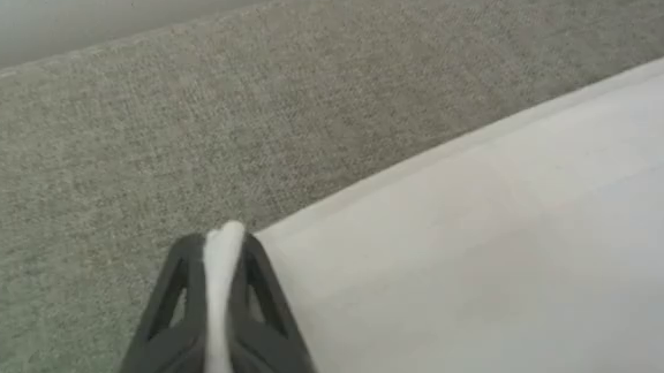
farthest of the spot at pixel (346, 175) and the spot at pixel (58, 271) ... the spot at pixel (346, 175)
the spot at pixel (4, 264) to the spot at pixel (346, 175) dist ... 0.083 meters
the spot at pixel (120, 196) z-depth ... 0.130 meters
measured depth of the spot at pixel (657, 244) ... 0.148 meters
